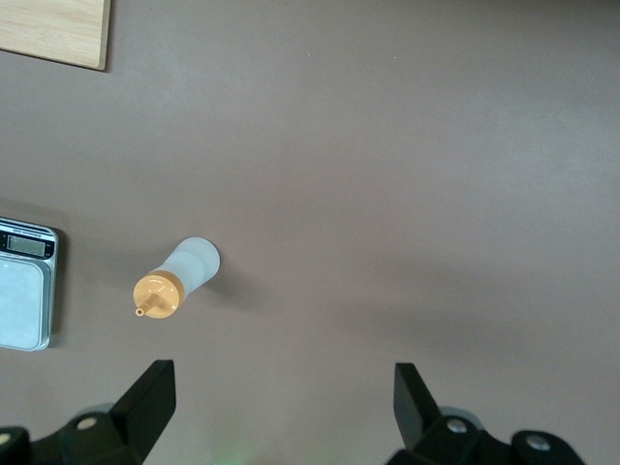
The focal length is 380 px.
**Report fingertip-to-bottle seen at x=160, y=293 range.
[1] 21.1 centimetres [2] 14.6 centimetres [3] 30.5 centimetres [4] 44.1 centimetres**
[3]

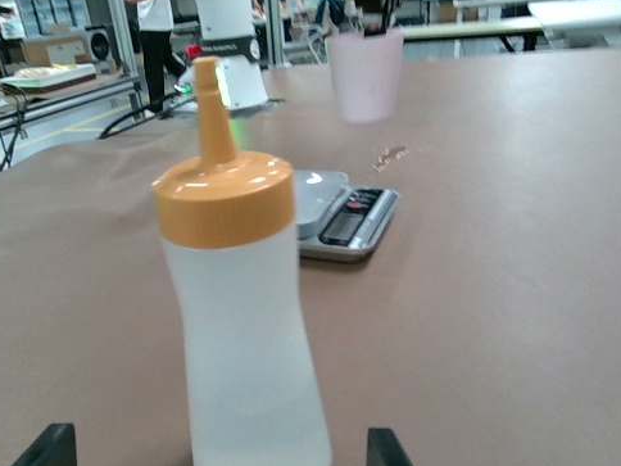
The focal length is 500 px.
**Report fingertip-to-scale seen at x=341, y=218 range.
[1] 51.7 centimetres [2] 33.5 centimetres [3] 79.9 centimetres [4] 123.5 centimetres**
[2]

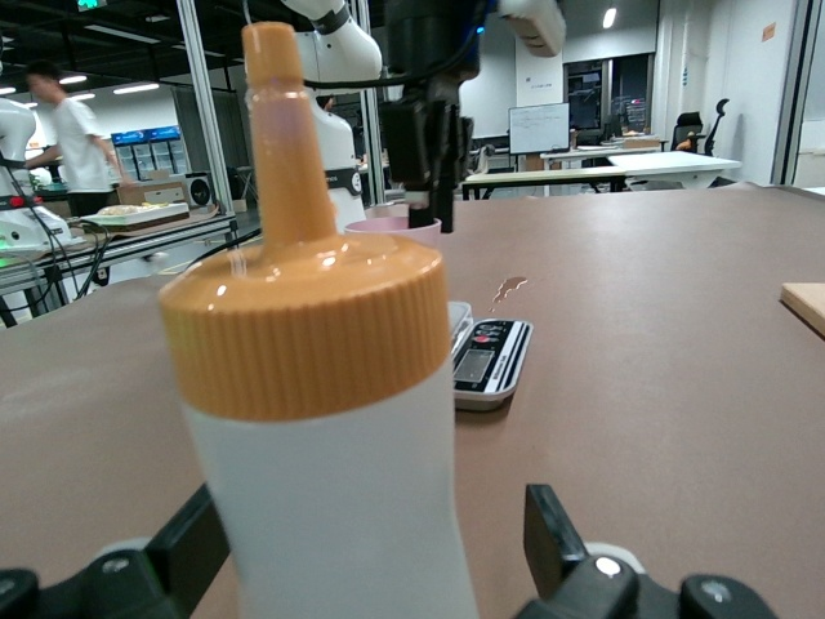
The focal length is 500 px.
**Report fingertip-to-scale seen at x=491, y=344 range.
[1] 25.0 centimetres [2] 11.4 centimetres**
[1]

